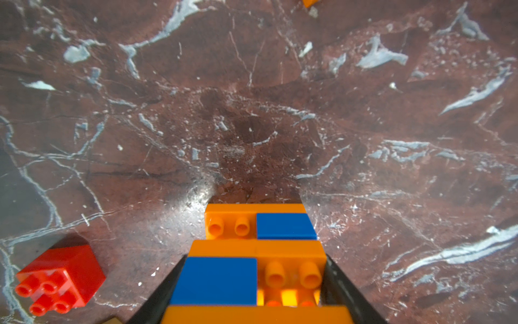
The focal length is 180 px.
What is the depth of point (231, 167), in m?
0.113
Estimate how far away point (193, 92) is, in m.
0.100
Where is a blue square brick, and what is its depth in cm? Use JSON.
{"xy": [216, 281], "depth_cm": 7.3}
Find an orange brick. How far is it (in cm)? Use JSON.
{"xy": [231, 222], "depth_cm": 11.3}
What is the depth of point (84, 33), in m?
0.090
